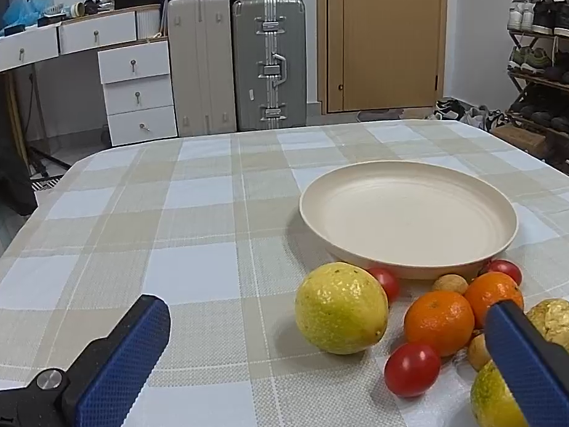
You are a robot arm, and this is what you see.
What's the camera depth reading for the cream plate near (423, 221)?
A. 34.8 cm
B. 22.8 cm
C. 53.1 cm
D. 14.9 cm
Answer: A. 34.8 cm
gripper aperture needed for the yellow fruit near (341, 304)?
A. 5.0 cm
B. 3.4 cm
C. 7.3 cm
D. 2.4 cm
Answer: A. 5.0 cm
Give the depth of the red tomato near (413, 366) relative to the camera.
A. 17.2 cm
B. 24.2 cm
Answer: A. 17.2 cm
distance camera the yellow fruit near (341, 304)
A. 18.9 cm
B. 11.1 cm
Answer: A. 18.9 cm
